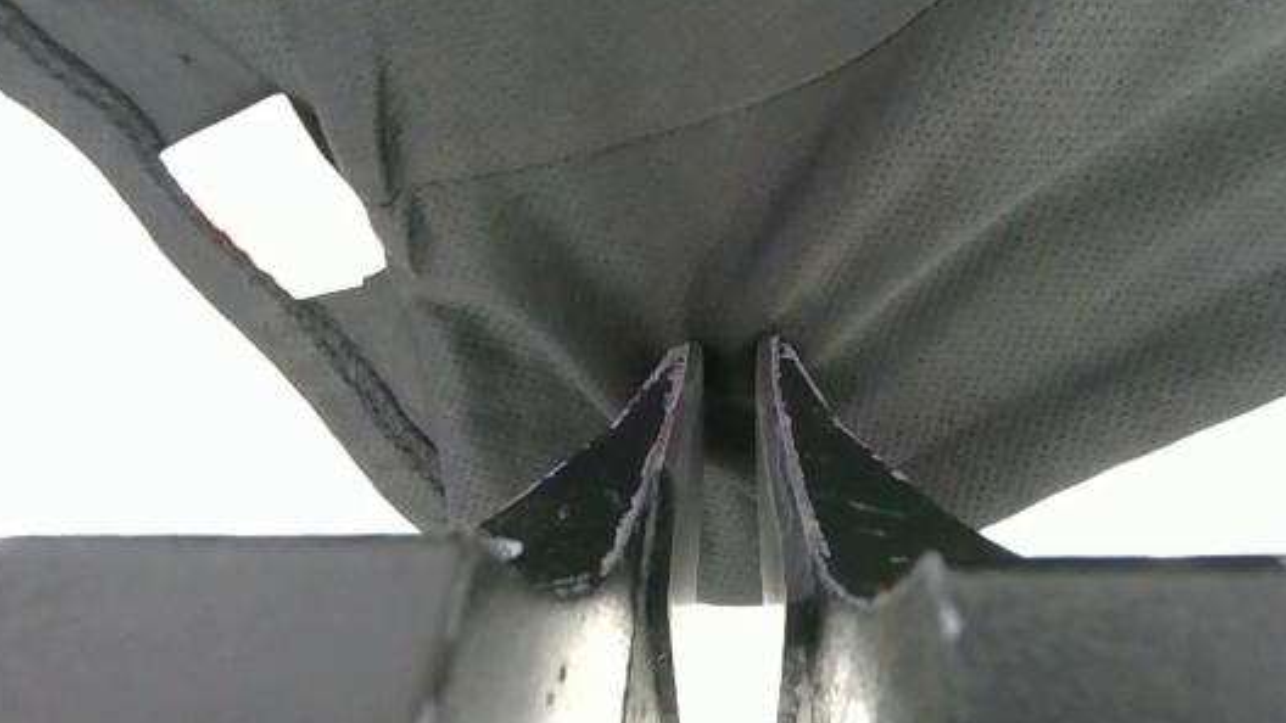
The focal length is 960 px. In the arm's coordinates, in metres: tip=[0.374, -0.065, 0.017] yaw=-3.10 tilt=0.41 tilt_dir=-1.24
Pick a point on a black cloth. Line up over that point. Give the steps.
Black cloth: pixel (1007, 30)
Where the gripper would land: (730, 350)
Error right in the picture: about 0.036 m
Error up in the picture: about 0.054 m
Picture right, in the arm's axes = (cos(yaw), sin(yaw)) = (cos(-3.10), sin(-3.10)) = (-0.999, -0.042)
Picture up, in the arm's axes = (-sin(yaw), cos(yaw)) = (0.042, -0.999)
Move = error right * picture right + error up * picture up = 0.036 * (-0.999, -0.042) + 0.054 * (0.042, -0.999) = (-0.034, -0.055) m
New position = tip + move = (0.374, -0.065) + (-0.034, -0.055) = (0.340, -0.120) m
Length of the move = sqrt((-0.034)^2 + (-0.055)^2) = 0.065 m
Lined up before moving (within 0.02 m)? 0.065 >= 0.02, so no
